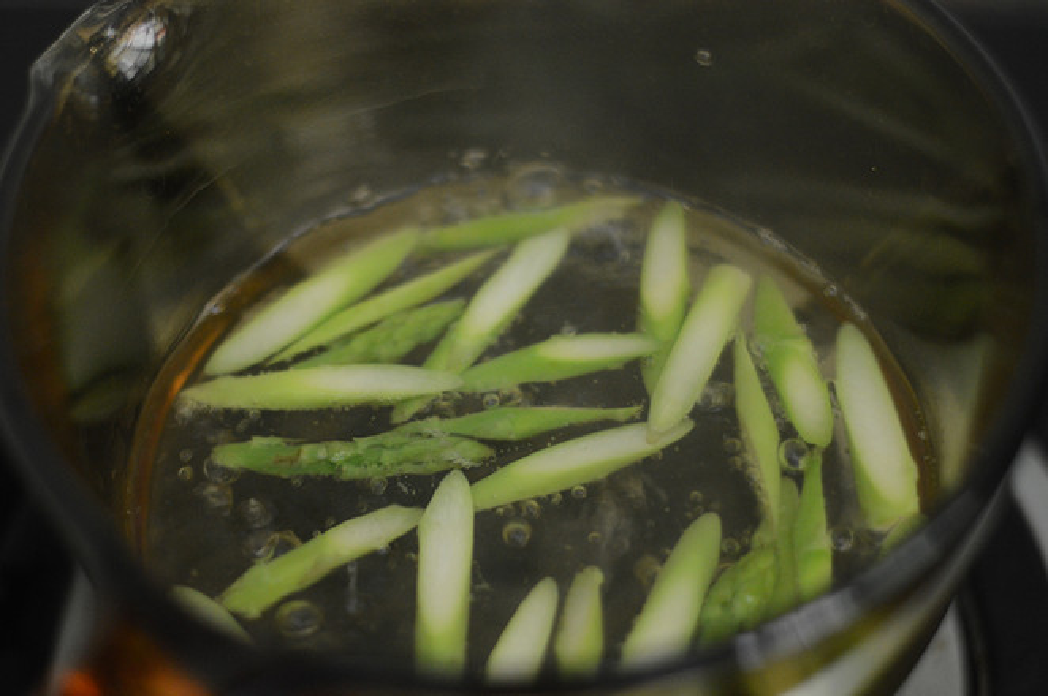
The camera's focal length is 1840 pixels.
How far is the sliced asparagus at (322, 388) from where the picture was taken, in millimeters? It's roughly 344 mm from the lens.
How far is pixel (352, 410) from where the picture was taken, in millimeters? It's roughly 343 mm from the lens.
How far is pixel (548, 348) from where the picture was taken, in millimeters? It's roughly 349 mm from the lens.
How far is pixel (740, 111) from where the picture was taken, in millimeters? It's roughly 360 mm from the lens.
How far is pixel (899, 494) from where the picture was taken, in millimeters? It's roughly 324 mm from the lens.
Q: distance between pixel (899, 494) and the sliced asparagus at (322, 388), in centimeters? Close to 10.8 cm.
